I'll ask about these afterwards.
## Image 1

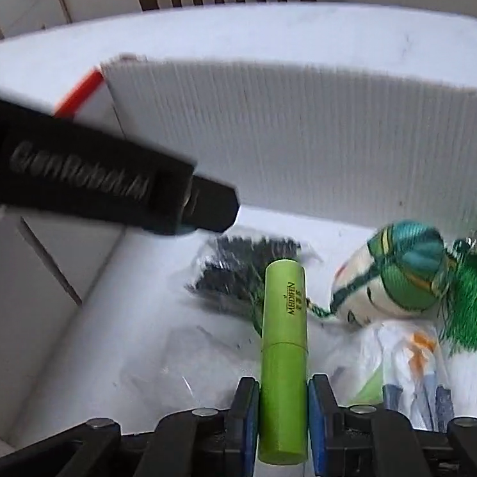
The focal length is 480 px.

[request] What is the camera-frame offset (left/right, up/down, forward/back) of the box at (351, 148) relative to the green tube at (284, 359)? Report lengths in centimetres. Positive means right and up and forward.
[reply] +3.6, +9.4, +10.3
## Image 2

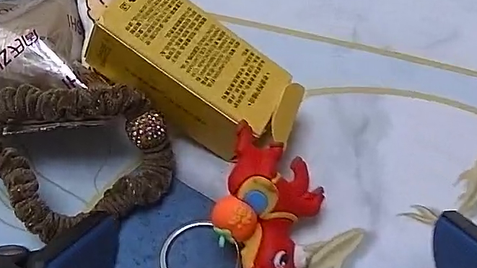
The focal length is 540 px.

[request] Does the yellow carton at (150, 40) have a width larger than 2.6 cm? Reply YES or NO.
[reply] YES
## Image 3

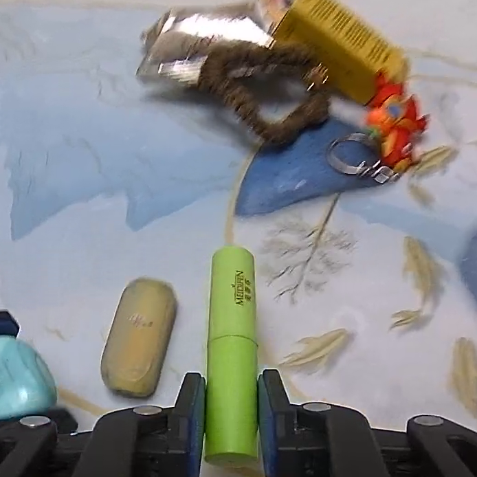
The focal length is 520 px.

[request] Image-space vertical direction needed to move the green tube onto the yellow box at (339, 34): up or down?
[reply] up
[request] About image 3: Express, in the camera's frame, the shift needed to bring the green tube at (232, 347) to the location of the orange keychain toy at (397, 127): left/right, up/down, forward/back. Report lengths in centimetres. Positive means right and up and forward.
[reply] +8.9, +9.7, +11.3
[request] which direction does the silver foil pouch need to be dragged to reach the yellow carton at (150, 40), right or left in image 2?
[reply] right
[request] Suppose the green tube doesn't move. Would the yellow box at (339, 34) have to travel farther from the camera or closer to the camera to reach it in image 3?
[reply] closer
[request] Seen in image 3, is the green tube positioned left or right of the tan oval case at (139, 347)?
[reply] right
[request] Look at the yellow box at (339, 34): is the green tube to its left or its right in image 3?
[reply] left
